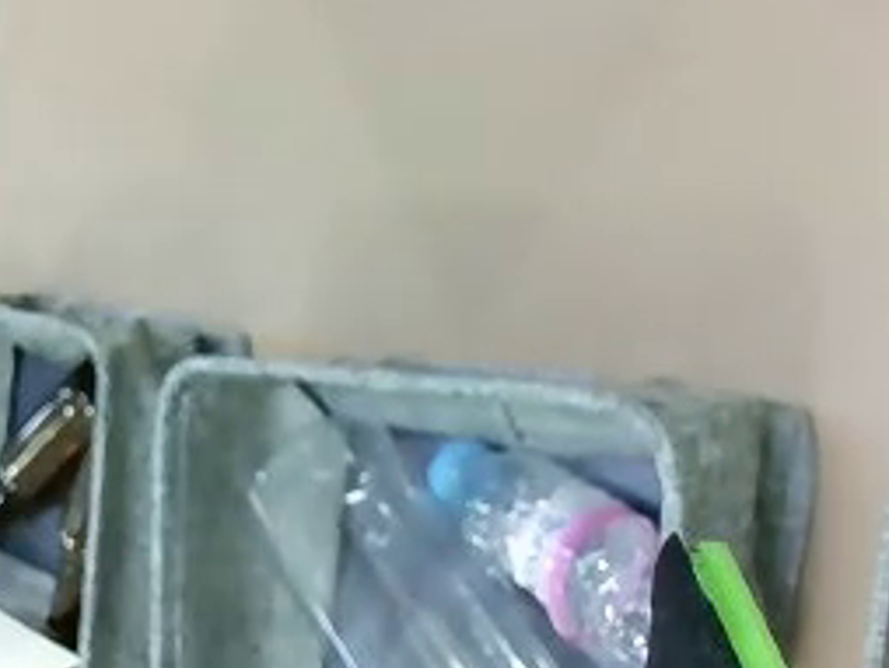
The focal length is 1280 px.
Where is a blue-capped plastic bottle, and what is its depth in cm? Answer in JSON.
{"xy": [561, 536], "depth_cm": 49.2}
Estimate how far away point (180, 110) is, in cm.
83.0
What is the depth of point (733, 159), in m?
0.524
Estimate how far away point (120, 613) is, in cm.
68.8
